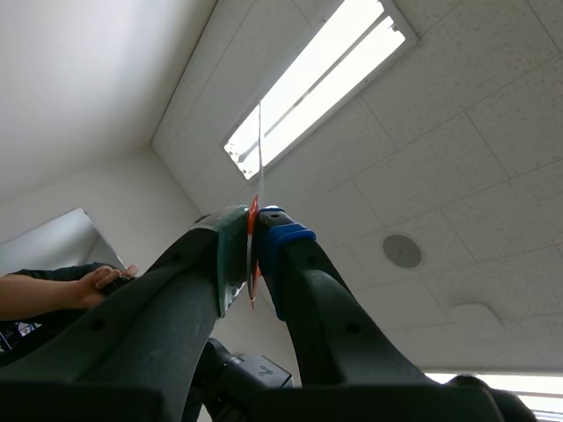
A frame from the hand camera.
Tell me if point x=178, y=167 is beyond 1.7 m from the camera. yes
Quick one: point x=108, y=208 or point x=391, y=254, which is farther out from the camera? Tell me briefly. Point x=108, y=208 is farther.
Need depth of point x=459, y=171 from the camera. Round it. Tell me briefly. Approximately 1.2 m.
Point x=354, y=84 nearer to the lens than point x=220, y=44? yes
